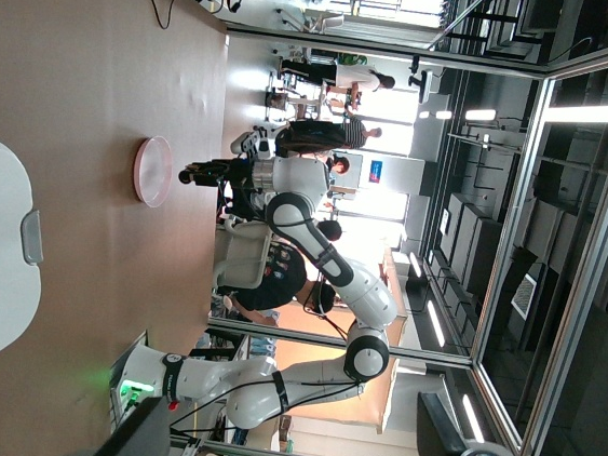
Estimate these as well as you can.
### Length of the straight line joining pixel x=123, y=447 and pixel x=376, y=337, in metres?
Straight line: 0.845 m.

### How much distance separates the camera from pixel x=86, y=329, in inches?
Close to 36.0 in.

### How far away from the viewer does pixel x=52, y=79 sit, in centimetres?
I'd say 71.7 cm.

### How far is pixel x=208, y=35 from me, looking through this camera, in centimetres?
Maybe 138.8 cm.

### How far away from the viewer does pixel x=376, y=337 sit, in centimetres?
That's 91.4 cm.

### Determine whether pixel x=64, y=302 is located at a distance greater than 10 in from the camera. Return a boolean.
True

